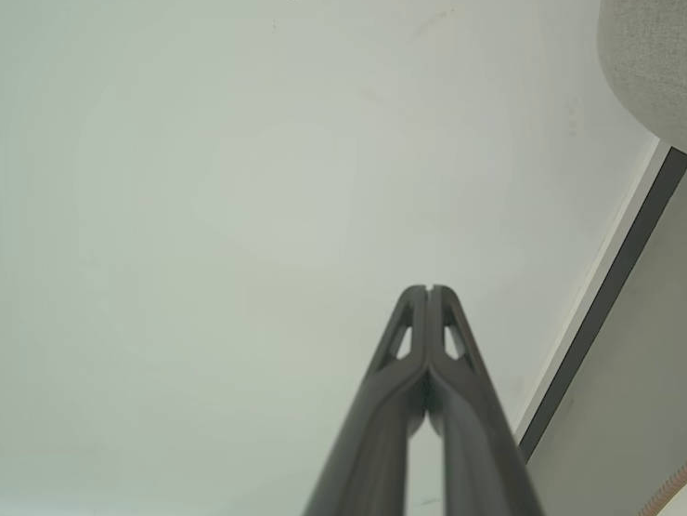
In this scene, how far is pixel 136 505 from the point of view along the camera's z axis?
3.128 feet

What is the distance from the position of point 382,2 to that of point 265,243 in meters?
0.36

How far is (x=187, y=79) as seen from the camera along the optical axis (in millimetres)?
609

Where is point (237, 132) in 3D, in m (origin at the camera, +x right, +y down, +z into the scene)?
(-0.136, -0.163, 0.632)

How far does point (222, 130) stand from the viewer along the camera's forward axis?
0.63 metres

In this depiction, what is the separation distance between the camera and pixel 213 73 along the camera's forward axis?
0.60 metres

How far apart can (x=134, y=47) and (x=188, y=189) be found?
0.587ft

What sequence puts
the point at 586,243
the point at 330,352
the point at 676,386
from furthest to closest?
the point at 330,352 → the point at 586,243 → the point at 676,386

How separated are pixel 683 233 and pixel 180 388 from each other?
85.1cm

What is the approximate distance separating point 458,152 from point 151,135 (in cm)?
40.2

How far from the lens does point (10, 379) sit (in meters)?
0.83

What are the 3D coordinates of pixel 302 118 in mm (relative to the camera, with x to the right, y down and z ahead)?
(-53, -182, 617)

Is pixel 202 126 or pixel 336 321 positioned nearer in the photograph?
pixel 202 126

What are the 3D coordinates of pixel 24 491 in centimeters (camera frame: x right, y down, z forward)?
(-60.3, 44.5, 94.5)

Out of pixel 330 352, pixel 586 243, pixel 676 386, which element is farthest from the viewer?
pixel 330 352

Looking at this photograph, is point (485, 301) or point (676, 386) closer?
point (676, 386)

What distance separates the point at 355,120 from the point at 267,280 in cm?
27.5

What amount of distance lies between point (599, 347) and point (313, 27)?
686 millimetres

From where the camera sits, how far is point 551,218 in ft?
2.11

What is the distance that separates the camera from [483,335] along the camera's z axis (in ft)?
2.42

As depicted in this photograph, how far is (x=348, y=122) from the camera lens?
613 mm

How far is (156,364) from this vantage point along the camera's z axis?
803 millimetres

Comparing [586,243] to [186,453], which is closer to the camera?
[586,243]
